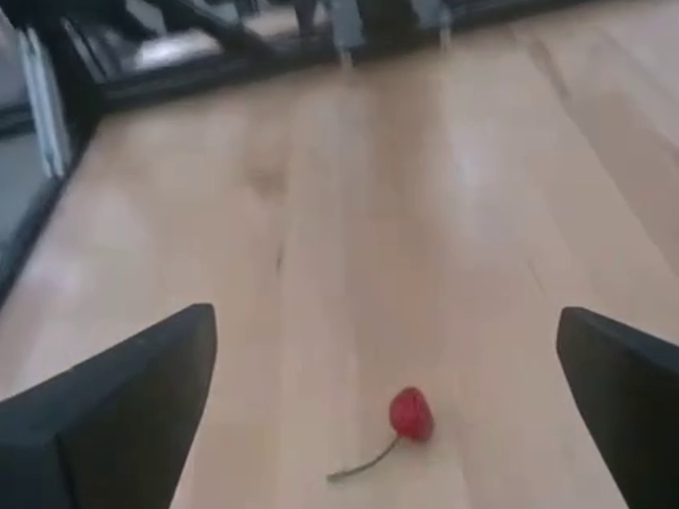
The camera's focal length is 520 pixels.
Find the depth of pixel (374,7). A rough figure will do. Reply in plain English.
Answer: The range from the camera to pixel (374,7) is 537 millimeters.
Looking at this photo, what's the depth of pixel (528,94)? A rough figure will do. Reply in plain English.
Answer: From the look of it, pixel (528,94) is 443 millimeters from the camera.
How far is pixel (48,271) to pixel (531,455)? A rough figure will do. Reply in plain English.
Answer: The vector from pixel (48,271) to pixel (531,455) has a length of 393 millimeters.
